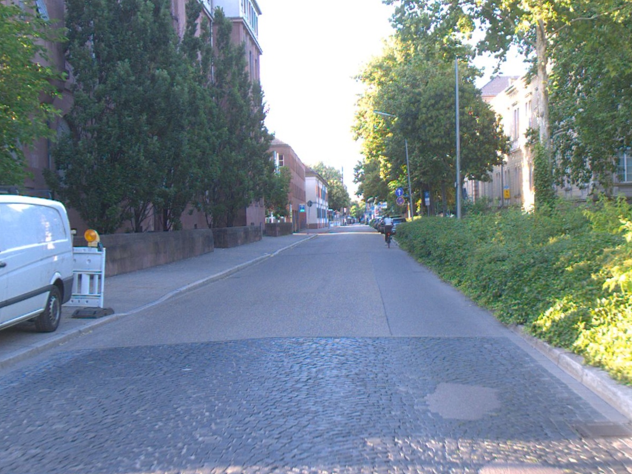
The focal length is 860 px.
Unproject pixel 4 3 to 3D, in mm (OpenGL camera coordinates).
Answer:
(-5049, 3619, -14261)

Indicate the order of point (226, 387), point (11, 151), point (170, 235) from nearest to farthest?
point (226, 387) → point (11, 151) → point (170, 235)

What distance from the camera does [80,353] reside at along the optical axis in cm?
1212

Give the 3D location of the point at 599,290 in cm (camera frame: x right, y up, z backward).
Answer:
(357, -65, -1061)

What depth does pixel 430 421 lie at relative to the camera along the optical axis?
706 cm

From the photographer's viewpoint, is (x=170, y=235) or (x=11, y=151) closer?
(x=11, y=151)

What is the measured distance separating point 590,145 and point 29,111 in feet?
114

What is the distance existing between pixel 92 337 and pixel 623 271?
791 cm

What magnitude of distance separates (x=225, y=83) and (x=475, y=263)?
35.1 meters

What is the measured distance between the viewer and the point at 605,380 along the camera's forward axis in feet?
25.9

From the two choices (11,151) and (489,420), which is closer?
(489,420)

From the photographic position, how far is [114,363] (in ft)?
36.0

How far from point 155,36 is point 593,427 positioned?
2300cm

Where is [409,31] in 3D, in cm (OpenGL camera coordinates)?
(246, 519, -2256)

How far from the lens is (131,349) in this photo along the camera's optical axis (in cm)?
1211

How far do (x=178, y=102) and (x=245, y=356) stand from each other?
17.6 meters

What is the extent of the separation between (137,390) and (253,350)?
252 centimetres

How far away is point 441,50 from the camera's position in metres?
24.2

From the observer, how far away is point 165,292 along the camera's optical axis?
837 inches

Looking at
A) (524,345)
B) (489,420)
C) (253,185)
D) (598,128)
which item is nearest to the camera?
(489,420)

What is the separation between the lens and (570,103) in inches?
1741

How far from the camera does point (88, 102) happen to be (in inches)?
1004
